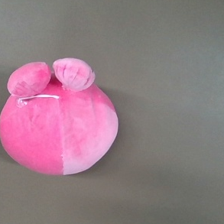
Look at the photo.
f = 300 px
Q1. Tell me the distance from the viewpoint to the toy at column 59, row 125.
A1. In camera coordinates, the toy at column 59, row 125 has a depth of 40.7 cm.

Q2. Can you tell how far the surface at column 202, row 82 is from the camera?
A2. The z-distance from the camera to the surface at column 202, row 82 is 57.4 cm.

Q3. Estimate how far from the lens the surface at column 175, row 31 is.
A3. The surface at column 175, row 31 sits 55.8 cm from the camera.

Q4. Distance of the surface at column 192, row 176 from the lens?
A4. The camera sees the surface at column 192, row 176 at a depth of 58.9 cm.

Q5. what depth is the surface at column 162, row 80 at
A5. Along the camera's viewing axis, the surface at column 162, row 80 is 56.3 cm out.

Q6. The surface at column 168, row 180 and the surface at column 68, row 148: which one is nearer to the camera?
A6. Between the surface at column 168, row 180 and the surface at column 68, row 148, the one that comes first in depth is the surface at column 68, row 148.

